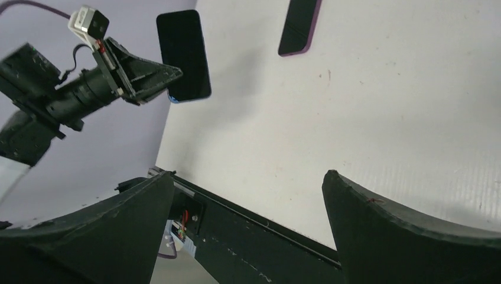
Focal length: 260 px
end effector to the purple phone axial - 347 millimetres
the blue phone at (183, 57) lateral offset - left by 107 millimetres
